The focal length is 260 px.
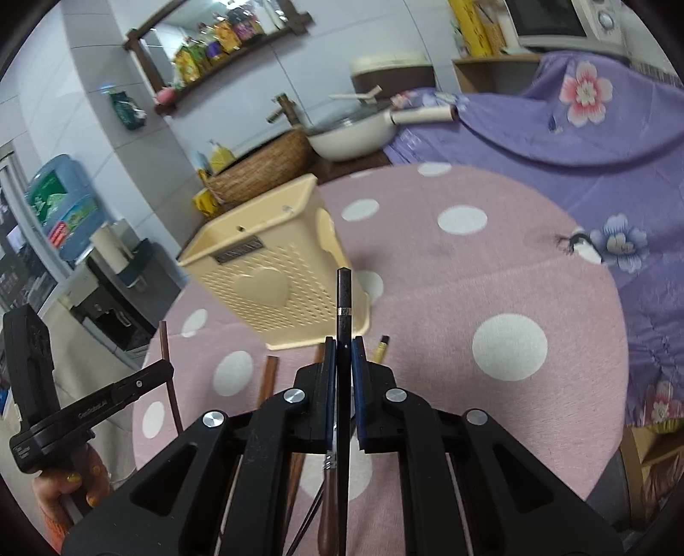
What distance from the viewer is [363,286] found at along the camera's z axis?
32.1cm

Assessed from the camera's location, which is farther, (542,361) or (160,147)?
(160,147)

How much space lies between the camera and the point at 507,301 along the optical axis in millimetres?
220

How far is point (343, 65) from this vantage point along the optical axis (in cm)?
81.5

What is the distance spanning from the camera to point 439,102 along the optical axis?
53.2 cm

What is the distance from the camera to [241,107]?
896 millimetres

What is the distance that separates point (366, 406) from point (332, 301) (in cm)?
16.6

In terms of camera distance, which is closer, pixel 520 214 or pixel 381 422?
pixel 381 422

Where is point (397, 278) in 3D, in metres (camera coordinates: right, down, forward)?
(0.066, 0.003, 0.307)

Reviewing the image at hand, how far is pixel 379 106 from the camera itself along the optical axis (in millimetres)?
626

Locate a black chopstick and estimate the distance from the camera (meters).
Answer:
[343, 294], 0.129 meters

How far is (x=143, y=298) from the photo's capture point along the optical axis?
2.554ft

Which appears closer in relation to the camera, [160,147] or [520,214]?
[520,214]

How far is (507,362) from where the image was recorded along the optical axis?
0.181 m

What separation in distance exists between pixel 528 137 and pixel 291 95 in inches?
35.25

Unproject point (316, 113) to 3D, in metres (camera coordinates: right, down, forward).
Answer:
(-0.103, -0.679, 0.950)

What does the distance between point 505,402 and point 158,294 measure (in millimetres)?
1110

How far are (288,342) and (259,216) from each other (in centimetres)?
14.5
